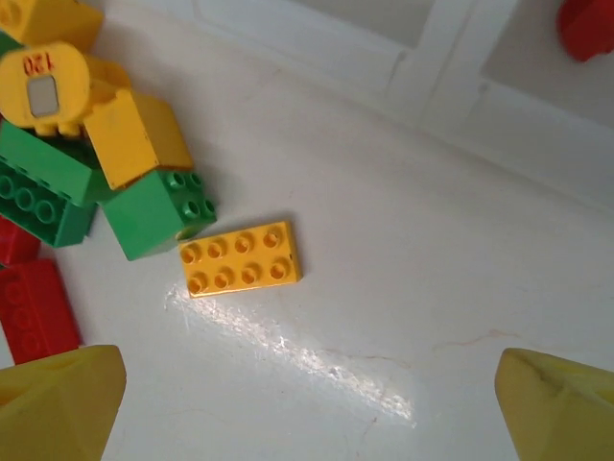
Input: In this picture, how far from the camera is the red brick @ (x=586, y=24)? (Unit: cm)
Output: 14
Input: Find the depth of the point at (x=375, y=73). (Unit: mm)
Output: 143
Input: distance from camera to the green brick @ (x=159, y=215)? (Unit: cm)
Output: 18
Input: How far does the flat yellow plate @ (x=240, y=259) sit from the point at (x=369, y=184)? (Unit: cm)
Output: 8
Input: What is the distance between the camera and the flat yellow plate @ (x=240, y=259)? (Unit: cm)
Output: 20
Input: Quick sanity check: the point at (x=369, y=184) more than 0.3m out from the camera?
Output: Nope.
